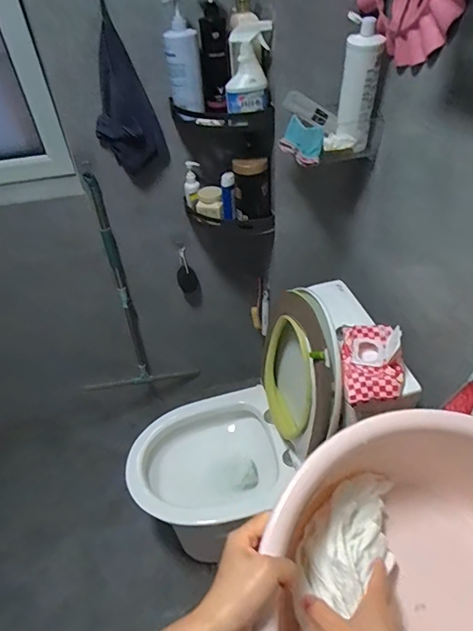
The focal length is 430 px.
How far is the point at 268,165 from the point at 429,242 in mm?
426

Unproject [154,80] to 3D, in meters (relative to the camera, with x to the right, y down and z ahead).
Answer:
(-0.217, -0.622, 1.130)

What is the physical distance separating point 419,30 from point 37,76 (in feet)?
3.70

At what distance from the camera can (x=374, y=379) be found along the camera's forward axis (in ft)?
2.66

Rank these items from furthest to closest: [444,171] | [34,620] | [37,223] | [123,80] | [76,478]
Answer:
[76,478] > [34,620] > [37,223] > [123,80] > [444,171]

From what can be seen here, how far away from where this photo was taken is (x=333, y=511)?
501mm

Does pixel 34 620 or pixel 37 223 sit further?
pixel 34 620

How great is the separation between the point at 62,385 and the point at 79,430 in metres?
0.19

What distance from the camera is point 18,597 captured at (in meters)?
1.40

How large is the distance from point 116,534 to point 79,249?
3.212ft

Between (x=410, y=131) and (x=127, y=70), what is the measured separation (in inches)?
27.81

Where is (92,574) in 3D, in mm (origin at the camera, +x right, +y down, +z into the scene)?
(-482, 866, 1428)

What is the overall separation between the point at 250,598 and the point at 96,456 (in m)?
1.40

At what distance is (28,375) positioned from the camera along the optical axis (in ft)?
5.00

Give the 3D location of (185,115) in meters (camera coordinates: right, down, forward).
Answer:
(-0.134, -0.524, 1.118)

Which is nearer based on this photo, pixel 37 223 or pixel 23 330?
pixel 37 223

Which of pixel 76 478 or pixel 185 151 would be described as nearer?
pixel 185 151

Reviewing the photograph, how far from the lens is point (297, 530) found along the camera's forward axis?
0.52 metres

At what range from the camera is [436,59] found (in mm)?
735

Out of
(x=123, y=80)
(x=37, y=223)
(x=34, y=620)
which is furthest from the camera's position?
(x=34, y=620)

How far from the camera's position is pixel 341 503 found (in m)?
0.51

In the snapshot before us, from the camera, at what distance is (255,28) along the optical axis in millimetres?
900

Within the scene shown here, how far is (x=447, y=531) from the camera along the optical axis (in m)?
0.53
